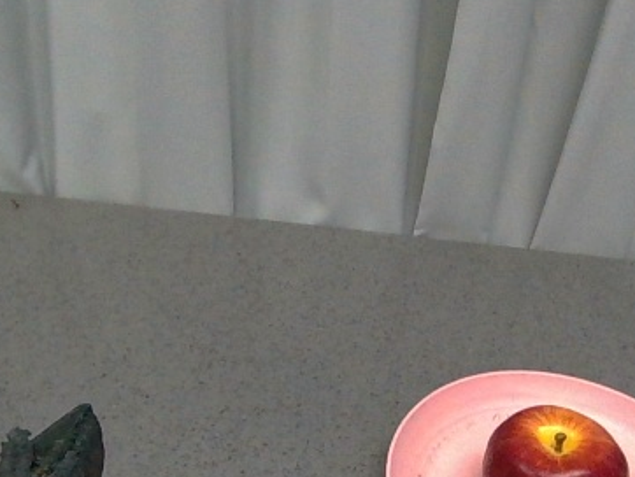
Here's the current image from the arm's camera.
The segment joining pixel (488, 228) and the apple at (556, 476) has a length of 41.4 cm.
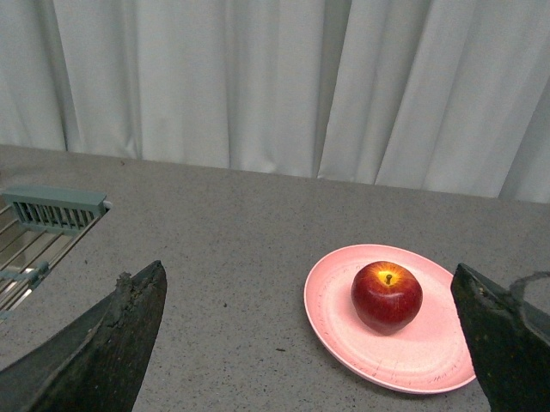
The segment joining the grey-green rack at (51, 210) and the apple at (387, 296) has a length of 62.7 cm.
